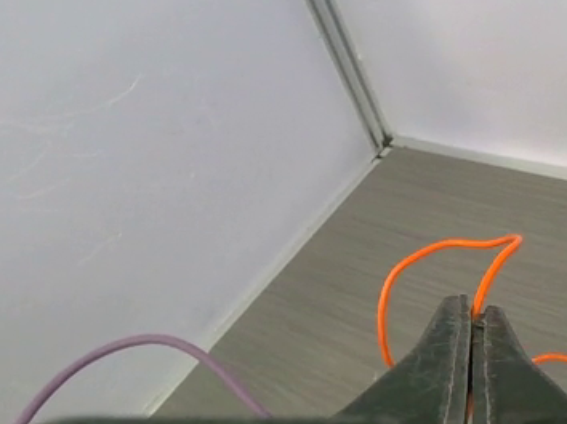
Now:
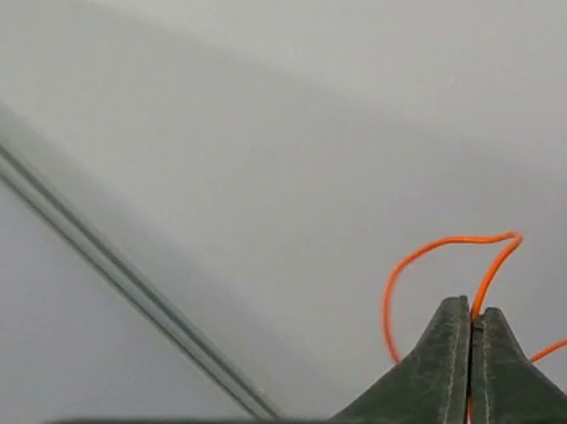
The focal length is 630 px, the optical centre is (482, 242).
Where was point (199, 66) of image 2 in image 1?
out of view
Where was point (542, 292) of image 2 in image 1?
out of view
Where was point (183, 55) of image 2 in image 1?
out of view
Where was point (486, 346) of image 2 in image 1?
on the gripper
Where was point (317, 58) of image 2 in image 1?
out of view
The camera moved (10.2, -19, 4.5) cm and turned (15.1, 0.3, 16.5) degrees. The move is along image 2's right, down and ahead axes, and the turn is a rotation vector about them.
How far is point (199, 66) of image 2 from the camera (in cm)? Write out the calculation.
Match in image 1: out of view, so can't triangulate
Depth ~ 55.9 cm
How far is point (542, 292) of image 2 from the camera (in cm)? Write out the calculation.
Match in image 1: out of view, so can't triangulate
Depth ~ 62.6 cm
